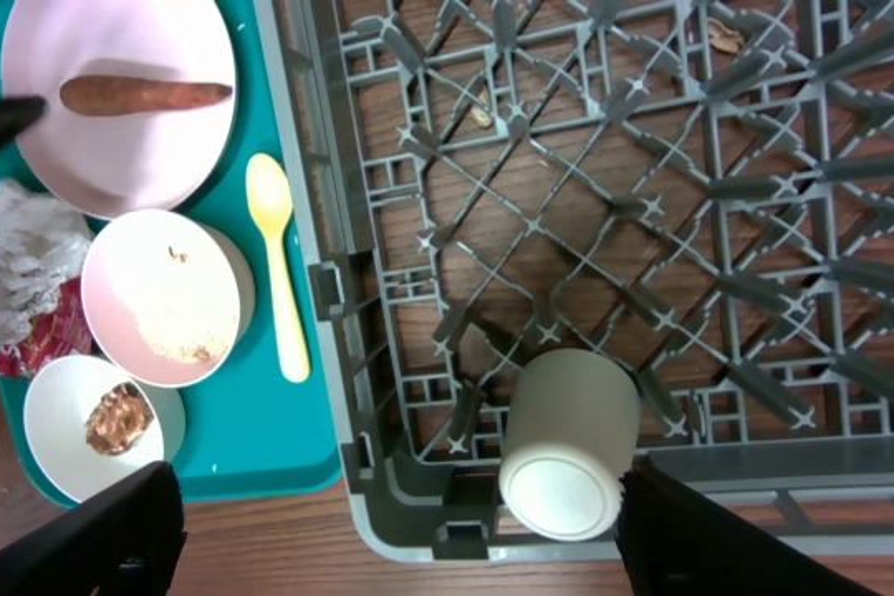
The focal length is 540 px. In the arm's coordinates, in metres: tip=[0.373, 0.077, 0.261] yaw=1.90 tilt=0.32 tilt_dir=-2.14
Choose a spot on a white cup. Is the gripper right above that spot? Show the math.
White cup: at (575, 403)
Where the gripper would land: (484, 281)
Error right in the picture ≈ 0.052 m
Error up in the picture ≈ -0.049 m
Picture right, in the arm's axes = (cos(yaw), sin(yaw)) = (cos(1.90), sin(1.90)) = (-0.323, 0.946)
Picture up, in the arm's axes = (-sin(yaw), cos(yaw)) = (-0.946, -0.323)
Move = error right * picture right + error up * picture up = 0.052 * (-0.323, 0.946) + (-0.049) * (-0.946, -0.323) = (0.030, 0.065) m
Goal = tip + move = (0.373, 0.077) + (0.030, 0.065) = (0.403, 0.142) m
Distance to move = sqrt(0.030^2 + 0.065^2) = 0.072 m
Lined up (within 0.02 m)? 0.072 >= 0.02, so no
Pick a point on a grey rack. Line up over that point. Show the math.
Grey rack: at (729, 270)
Where the gripper would land: (484, 281)
Error right in the picture ≈ 0.139 m
Error up in the picture ≈ 0.013 m
Picture right, in the arm's axes = (cos(yaw), sin(yaw)) = (cos(1.90), sin(1.90)) = (-0.323, 0.946)
Picture up, in the arm's axes = (-sin(yaw), cos(yaw)) = (-0.946, -0.323)
Move = error right * picture right + error up * picture up = 0.139 * (-0.323, 0.946) + 0.013 * (-0.946, -0.323) = (-0.057, 0.127) m
Goal = tip + move = (0.373, 0.077) + (-0.057, 0.127) = (0.316, 0.204) m
Distance to move = sqrt((-0.057)^2 + 0.127^2) = 0.139 m
Already lined up (within 0.02 m)? 0.139 >= 0.02, so no
